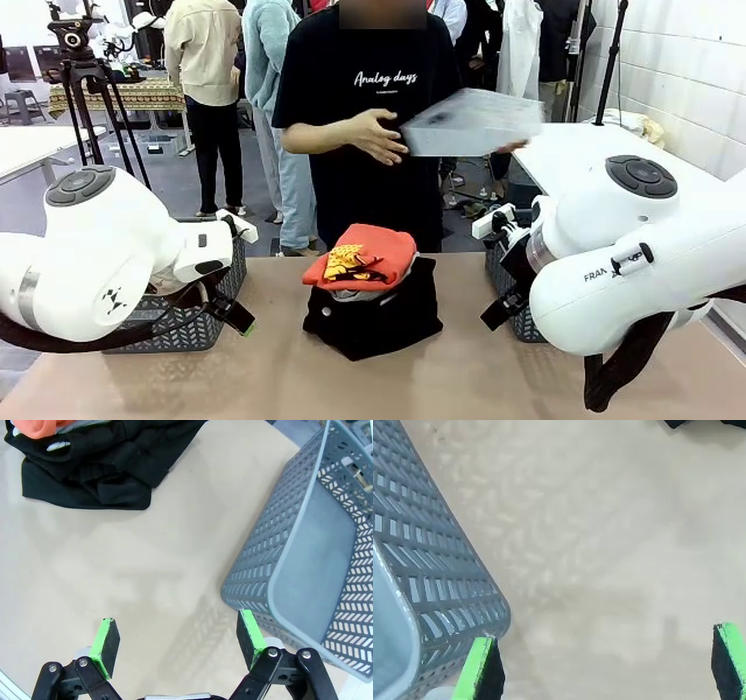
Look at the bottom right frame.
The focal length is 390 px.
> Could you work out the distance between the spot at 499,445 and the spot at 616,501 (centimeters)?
about 9.5 centimeters
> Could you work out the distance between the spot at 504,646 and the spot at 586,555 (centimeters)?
about 8.5 centimeters
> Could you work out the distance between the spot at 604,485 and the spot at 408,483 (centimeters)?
about 12.8 centimeters
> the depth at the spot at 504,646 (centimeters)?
about 26.7 centimeters
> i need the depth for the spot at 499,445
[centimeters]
about 27.4 centimeters
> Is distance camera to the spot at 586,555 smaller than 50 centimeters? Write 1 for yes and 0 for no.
1
